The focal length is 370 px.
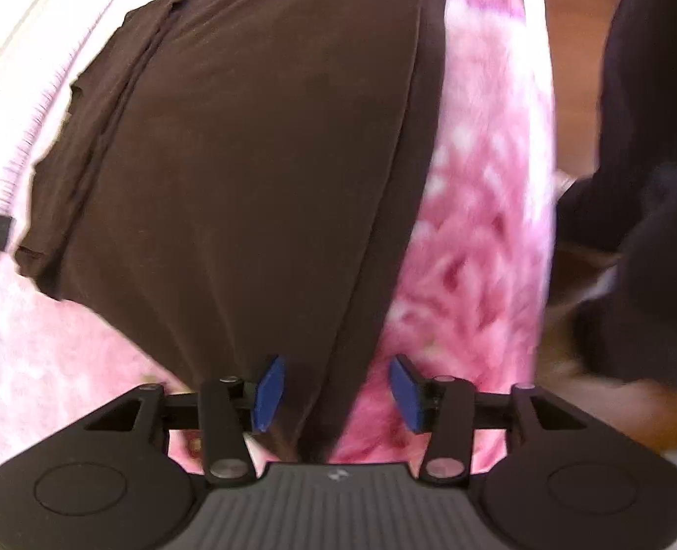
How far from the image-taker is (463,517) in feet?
0.158

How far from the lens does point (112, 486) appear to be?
0.051 metres

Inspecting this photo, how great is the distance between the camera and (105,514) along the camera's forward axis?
0.044m

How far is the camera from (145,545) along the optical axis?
4.0 centimetres

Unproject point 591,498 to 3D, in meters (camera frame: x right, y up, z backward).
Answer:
(0.046, -0.040, -0.045)

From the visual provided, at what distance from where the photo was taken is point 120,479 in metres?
0.054

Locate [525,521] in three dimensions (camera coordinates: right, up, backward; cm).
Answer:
(3.1, -4.0, -4.4)

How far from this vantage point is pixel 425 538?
0.045m

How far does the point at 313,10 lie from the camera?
176mm

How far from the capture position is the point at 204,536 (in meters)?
0.045

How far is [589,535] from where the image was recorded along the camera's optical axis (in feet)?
0.120
